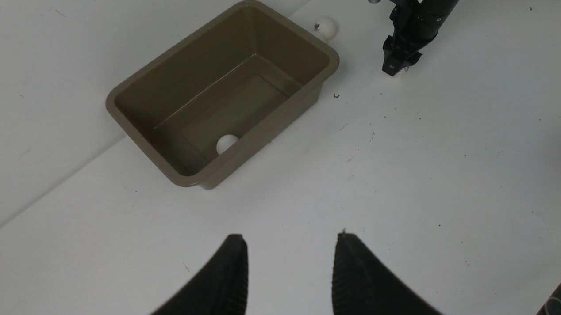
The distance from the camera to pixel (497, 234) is 0.518 metres.
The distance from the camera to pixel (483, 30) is 0.707 metres.
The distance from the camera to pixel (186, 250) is 0.553 metres.
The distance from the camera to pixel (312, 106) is 0.659 metres.
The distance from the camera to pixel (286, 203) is 0.574 metres.
